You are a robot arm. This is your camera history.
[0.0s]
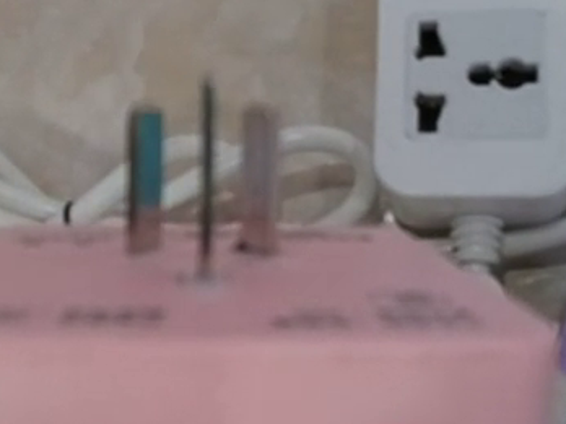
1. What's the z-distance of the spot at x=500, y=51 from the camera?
Close to 19.9 cm.
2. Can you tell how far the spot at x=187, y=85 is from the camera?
Depth: 26.0 cm.
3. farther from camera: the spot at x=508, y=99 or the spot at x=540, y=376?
The spot at x=508, y=99 is further away.
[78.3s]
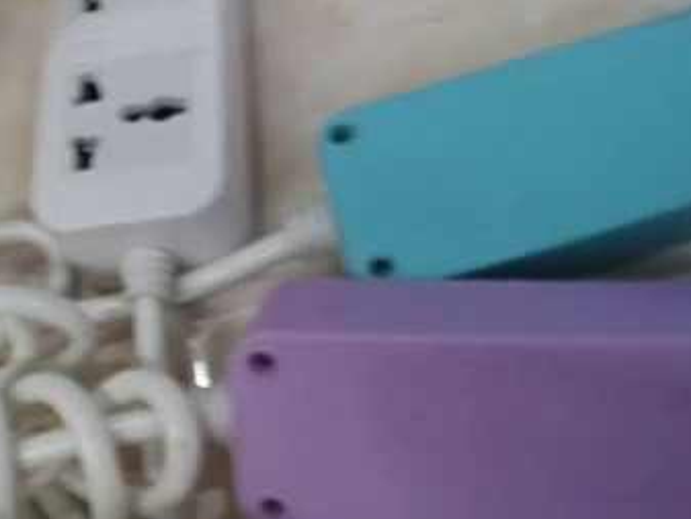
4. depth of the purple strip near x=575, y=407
Somewhere near 20.8 cm.
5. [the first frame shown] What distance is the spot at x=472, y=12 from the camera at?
I'd say 20.3 cm.
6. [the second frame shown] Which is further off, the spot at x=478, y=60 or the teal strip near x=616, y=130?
The spot at x=478, y=60, I'd say.
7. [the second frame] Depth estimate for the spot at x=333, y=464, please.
Its depth is about 22.0 cm.
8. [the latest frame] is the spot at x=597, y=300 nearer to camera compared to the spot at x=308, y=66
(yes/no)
yes
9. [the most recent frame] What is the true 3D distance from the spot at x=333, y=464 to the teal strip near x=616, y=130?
I get 10.2 cm.
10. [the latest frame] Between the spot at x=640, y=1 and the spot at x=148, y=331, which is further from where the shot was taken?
The spot at x=640, y=1 is the farther one.
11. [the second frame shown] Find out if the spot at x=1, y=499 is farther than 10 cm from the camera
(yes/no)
yes
